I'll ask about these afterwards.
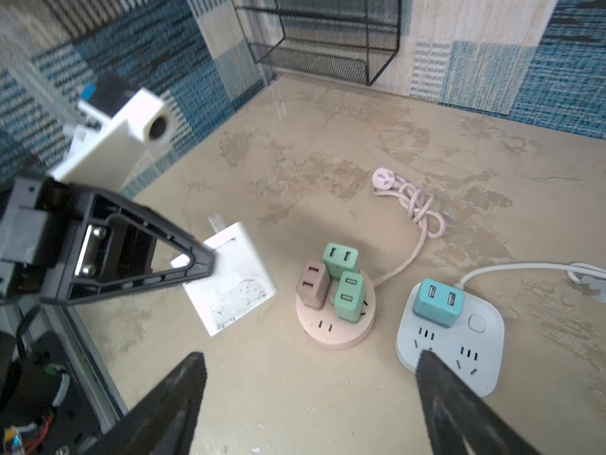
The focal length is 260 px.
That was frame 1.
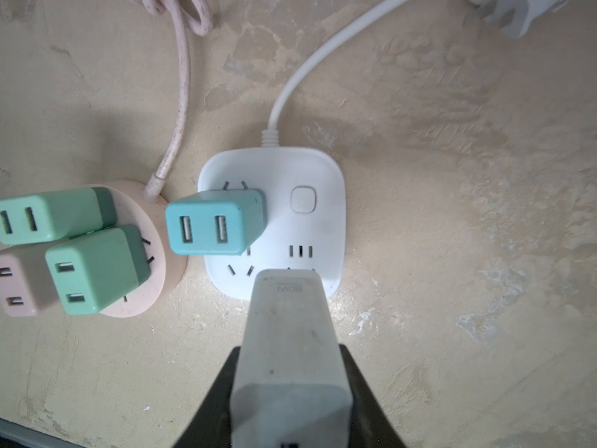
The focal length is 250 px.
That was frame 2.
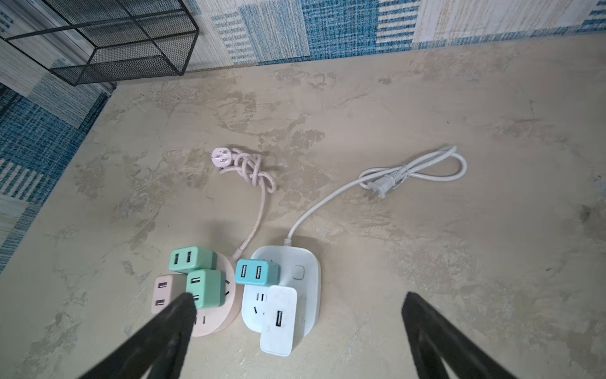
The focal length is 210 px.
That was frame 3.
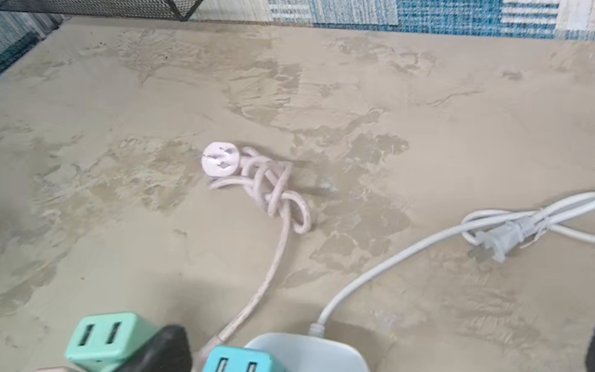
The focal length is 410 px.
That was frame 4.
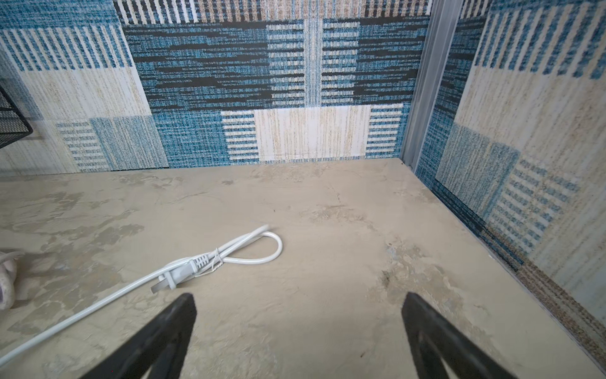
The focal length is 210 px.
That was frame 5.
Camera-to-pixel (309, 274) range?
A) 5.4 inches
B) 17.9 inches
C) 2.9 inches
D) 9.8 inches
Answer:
D
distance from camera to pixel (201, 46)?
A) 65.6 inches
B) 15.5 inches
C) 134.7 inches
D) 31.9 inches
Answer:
B
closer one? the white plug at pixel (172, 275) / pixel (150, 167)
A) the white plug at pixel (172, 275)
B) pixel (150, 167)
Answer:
A
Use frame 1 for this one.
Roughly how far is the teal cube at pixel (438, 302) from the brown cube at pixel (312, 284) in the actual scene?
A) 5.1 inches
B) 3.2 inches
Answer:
A
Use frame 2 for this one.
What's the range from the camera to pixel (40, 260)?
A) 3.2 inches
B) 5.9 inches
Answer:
B
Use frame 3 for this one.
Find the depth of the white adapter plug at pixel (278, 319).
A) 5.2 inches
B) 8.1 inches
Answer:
B
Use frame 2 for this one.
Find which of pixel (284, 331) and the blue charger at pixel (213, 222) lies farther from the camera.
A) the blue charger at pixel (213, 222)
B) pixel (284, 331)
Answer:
A
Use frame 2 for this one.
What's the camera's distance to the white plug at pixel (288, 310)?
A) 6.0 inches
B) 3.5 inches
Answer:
B
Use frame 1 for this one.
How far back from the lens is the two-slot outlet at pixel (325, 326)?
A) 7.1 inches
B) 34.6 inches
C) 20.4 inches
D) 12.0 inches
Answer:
D
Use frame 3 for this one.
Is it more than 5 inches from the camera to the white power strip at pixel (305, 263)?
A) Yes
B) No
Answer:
A
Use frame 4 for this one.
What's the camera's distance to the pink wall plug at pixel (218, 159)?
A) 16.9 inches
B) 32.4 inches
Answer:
A
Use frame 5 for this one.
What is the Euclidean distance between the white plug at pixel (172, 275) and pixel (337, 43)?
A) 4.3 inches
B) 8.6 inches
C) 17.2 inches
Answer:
C
